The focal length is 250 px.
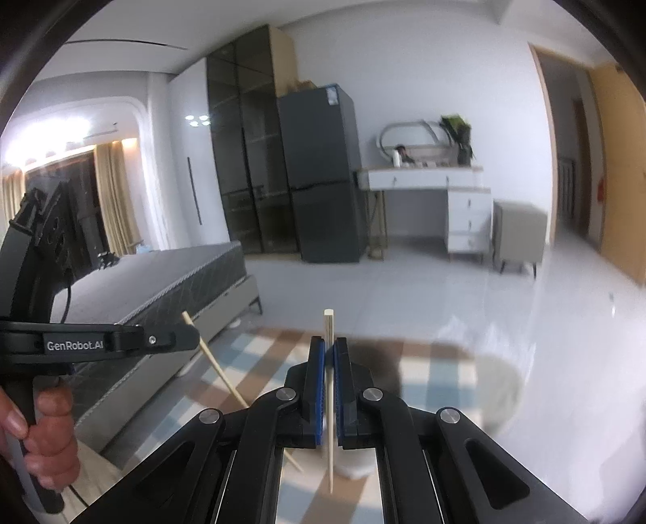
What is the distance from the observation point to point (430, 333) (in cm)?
108.0

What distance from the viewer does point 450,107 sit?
152.3 cm

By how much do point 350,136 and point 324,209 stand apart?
61.2cm

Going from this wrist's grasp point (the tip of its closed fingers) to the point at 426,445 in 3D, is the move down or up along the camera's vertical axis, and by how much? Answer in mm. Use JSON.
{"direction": "down", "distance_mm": 17}

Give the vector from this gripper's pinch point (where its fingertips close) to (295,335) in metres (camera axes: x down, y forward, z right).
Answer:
(0.106, 0.491, -0.086)

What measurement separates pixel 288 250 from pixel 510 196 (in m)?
2.064

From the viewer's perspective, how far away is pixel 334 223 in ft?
6.057

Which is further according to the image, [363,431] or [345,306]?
[345,306]

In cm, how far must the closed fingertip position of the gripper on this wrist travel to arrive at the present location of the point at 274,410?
6.2

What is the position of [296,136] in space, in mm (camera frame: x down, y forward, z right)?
(-1057, 1599, -237)

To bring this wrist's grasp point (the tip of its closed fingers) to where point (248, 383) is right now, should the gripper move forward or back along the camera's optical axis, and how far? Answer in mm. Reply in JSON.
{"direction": "forward", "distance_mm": 350}

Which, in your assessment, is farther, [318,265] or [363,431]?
[318,265]

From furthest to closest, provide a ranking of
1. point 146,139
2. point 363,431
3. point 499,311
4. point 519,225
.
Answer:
point 146,139 > point 519,225 > point 499,311 > point 363,431

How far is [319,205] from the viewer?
1.808 m

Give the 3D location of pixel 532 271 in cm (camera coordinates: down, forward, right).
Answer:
(-6.2, 141.5, 152.9)

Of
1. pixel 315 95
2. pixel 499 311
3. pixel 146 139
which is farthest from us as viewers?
pixel 146 139

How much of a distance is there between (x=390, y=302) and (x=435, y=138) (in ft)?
4.777

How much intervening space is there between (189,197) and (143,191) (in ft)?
4.950

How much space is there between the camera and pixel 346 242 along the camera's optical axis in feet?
6.224

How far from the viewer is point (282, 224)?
210.3 centimetres

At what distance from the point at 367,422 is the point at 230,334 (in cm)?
131.8

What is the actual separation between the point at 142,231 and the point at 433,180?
4.201 metres

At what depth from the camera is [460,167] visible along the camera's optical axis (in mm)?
1414

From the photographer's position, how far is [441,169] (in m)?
1.462

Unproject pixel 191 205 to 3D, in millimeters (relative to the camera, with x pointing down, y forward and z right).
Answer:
(-819, 2343, -1506)

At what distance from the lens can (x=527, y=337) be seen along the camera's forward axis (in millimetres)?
879

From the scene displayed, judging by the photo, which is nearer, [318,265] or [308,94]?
[308,94]
